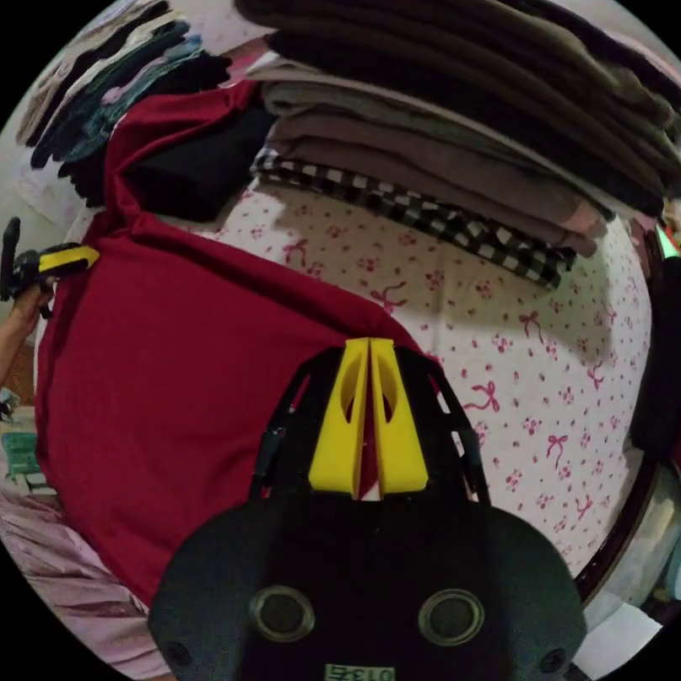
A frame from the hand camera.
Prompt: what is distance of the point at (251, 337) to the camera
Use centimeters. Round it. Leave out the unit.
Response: 20

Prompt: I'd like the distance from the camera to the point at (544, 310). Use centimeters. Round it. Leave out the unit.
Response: 18

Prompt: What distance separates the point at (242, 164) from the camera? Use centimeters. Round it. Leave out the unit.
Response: 23

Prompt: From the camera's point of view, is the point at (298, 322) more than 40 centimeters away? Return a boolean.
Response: false

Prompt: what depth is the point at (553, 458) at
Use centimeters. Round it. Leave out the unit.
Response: 14

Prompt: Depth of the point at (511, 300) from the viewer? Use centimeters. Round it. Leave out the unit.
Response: 18

